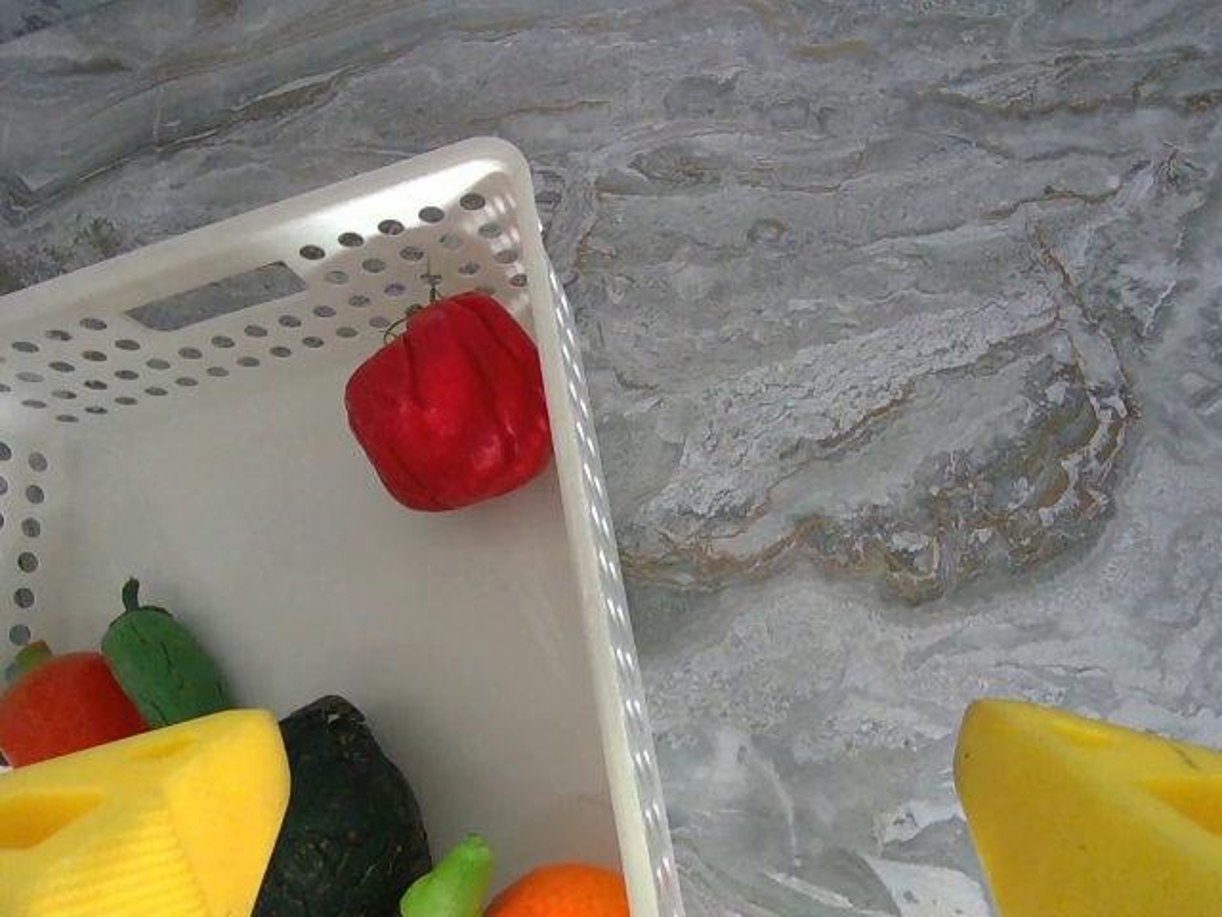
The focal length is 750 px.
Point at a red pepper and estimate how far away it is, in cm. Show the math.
Location: (449, 398)
Opposite edges: (406, 323), (503, 494)
Size in pixels = sqrt((503 - 406)^2 + (494 - 323)^2) = 197 px
Real size ≈ 6.2 cm
Distance = focal length * real size / size in pixels = 750 * 6.2 / 197 = 23.6 cm
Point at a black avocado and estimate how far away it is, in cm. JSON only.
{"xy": [354, 810], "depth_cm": 21.2}
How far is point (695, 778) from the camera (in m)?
0.238
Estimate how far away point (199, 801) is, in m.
0.077
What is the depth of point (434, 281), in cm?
27.7
